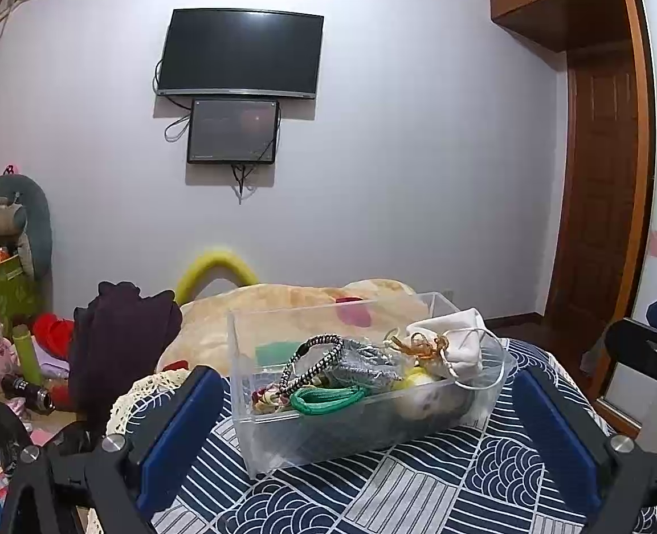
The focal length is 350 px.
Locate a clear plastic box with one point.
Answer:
(266, 358)

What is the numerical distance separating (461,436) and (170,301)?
839 millimetres

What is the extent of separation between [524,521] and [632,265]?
1321mm

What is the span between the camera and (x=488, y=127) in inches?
70.99

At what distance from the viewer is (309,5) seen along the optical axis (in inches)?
54.82

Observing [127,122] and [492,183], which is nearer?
[127,122]

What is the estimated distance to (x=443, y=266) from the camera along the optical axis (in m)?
1.959

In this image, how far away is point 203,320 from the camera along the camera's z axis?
2.683 feet

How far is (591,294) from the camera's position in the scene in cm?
175.8

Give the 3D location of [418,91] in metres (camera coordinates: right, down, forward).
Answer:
(0.455, -0.935, 1.649)

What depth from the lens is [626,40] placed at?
1198 millimetres

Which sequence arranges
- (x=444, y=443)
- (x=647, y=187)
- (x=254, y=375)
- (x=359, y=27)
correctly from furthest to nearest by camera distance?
(x=359, y=27) > (x=647, y=187) > (x=254, y=375) > (x=444, y=443)

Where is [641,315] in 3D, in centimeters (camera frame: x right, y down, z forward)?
(123.9, 19.6, 97.5)

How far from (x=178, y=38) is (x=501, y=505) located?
1.809 m

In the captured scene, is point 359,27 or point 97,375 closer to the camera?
point 97,375

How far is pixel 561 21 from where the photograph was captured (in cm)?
135.3

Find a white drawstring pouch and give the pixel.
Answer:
(454, 343)

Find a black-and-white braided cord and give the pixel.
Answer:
(311, 361)

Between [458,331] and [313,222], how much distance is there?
1443 mm

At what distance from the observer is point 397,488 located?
0.245m
